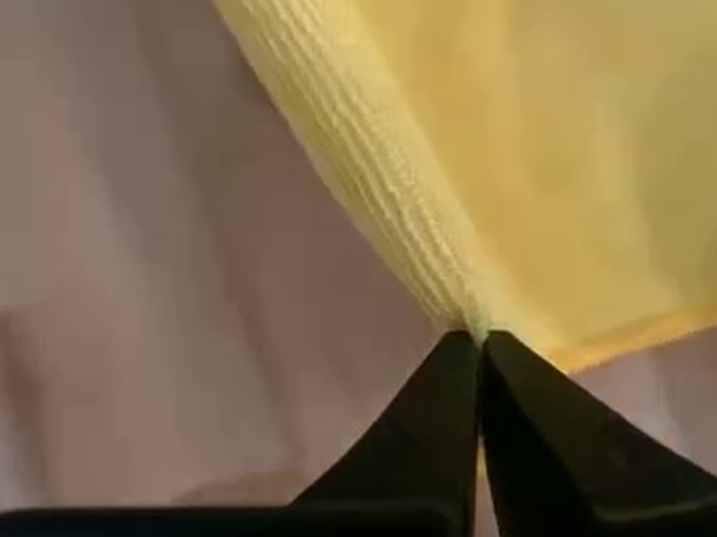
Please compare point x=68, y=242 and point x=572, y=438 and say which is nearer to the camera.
Point x=572, y=438
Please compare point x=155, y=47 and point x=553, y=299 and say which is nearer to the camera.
Point x=553, y=299
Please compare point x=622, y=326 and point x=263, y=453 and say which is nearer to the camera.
Point x=622, y=326
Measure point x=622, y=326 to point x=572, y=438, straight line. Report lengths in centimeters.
8.2 cm
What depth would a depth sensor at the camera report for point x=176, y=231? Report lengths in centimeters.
18.2 cm
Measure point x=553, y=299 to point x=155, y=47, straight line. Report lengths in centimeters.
11.8 cm
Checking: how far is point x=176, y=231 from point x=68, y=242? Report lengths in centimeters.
3.4 cm
